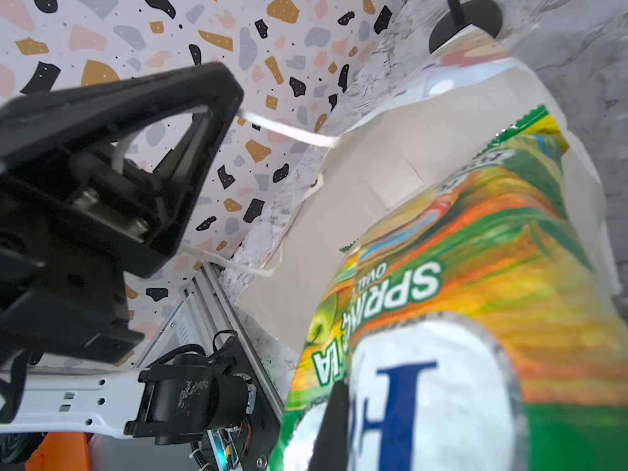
<question>What's the z-distance of the spot at pixel (571, 27) from the camera? Give it in mm. A rough figure will do. Tell me briefly.</question>
<answer>Somewhere near 351 mm.</answer>
<question>How far away from the viewer does the spot at pixel (194, 338) sit? Give it in mm. A rough figure will do. Tell me briefly.</question>
<answer>Somewhere near 622 mm.</answer>
<question>What is the depth value of the spot at pixel (33, 238)? Give it in mm. A rough figure will do. Tell me briefly.</question>
<answer>I'd say 103 mm.</answer>
<question>Say the depth of the spot at pixel (396, 450). Give it in mm. A rough figure will do. Tell me briefly.</question>
<answer>60 mm, roughly.</answer>
<question>Estimate how far from the lens the spot at pixel (357, 361) is. Give it in mm. A rough figure will do. Tell me briefly.</question>
<answer>The camera is 82 mm from the spot at pixel (357, 361).</answer>
<question>Estimate the camera's range to the spot at pixel (25, 199). Give it in mm. A rough figure will do. Tell me briefly.</question>
<answer>It's roughly 108 mm from the lens.</answer>
